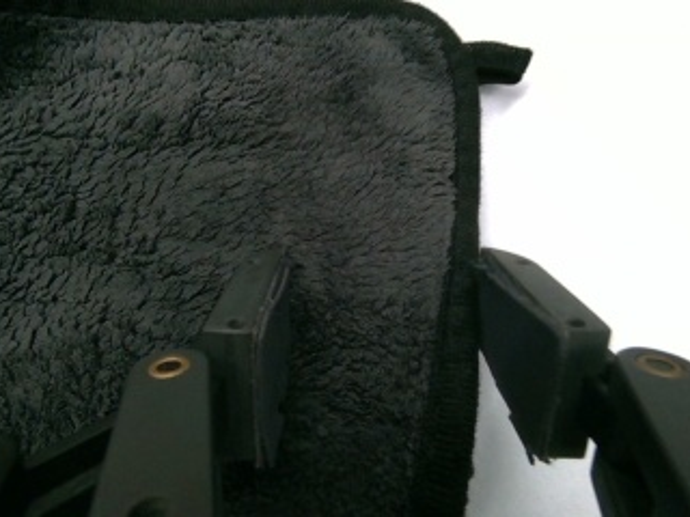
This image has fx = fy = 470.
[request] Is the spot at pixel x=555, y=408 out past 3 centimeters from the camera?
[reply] yes
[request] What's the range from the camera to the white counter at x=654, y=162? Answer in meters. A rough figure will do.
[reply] 0.14 meters
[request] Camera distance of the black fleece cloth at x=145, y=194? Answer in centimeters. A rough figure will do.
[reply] 10 centimeters
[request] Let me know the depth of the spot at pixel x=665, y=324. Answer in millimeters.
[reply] 121 millimeters
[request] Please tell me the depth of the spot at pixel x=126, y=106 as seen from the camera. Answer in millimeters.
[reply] 112 millimeters
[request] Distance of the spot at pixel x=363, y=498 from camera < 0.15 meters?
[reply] yes
